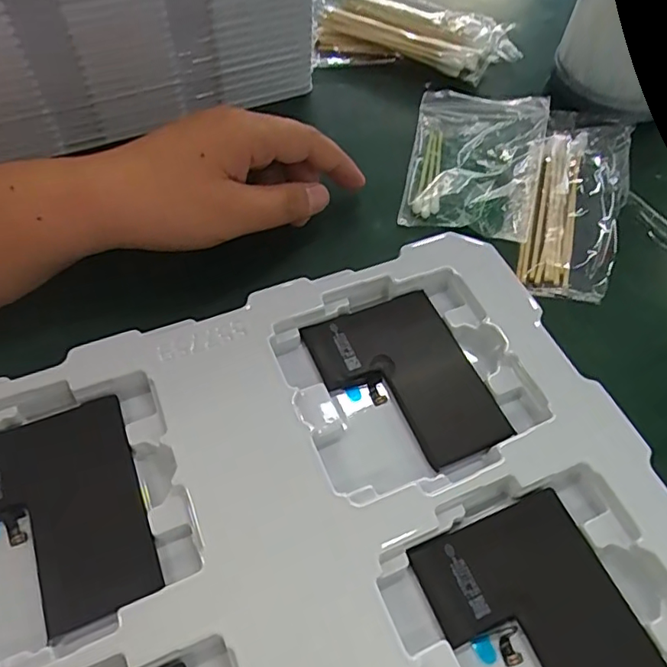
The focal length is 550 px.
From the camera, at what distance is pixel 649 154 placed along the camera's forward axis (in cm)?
34.4

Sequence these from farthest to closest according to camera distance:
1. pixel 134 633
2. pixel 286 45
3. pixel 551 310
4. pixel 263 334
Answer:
pixel 286 45, pixel 551 310, pixel 263 334, pixel 134 633

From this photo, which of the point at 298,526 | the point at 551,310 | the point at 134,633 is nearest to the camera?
the point at 134,633

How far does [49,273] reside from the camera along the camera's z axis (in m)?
0.259

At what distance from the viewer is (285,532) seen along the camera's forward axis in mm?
187

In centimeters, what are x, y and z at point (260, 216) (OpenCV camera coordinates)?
(-3.6, -5.7, 27.1)

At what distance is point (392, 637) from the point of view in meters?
0.171

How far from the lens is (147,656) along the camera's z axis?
0.539 feet

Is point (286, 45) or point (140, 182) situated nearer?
point (140, 182)

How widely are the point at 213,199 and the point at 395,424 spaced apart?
0.424 feet

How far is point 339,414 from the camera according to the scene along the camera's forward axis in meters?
0.221

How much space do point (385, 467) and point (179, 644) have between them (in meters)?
0.091

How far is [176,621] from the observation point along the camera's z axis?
16.9 centimetres

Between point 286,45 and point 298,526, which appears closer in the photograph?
point 298,526

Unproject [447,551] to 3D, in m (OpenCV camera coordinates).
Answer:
(0.039, 0.075, 0.190)

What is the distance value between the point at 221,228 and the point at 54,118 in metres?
0.134

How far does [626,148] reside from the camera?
0.326m

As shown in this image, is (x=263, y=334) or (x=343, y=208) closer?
(x=263, y=334)

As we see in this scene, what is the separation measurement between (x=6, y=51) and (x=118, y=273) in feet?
0.414

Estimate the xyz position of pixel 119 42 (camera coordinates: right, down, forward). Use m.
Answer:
(-0.118, -0.160, 0.304)

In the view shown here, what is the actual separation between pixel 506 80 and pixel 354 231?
204 mm

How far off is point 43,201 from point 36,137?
11.0 centimetres

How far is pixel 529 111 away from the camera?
34.2 cm
